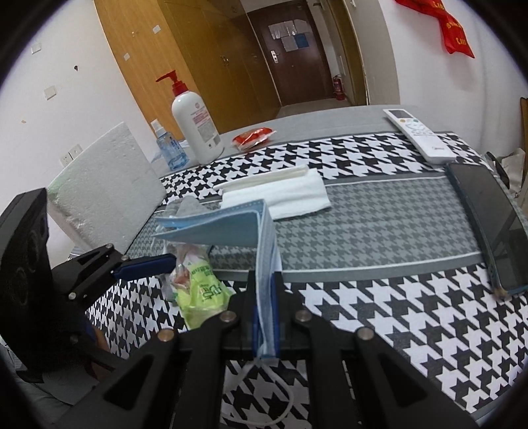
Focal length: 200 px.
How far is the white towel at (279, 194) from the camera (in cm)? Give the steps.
True span ≈ 11.6 cm
Endpoints: (220, 206), (324, 186)
Span in the image = √((324 − 220)² + (206 − 186)²) = 106 px
Depth = focal length × true span / span in the image = 200 × 11.6 / 106 = 21.9 cm
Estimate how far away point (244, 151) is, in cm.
34.7
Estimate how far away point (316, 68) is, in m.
2.636
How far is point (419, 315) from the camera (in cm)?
9.3
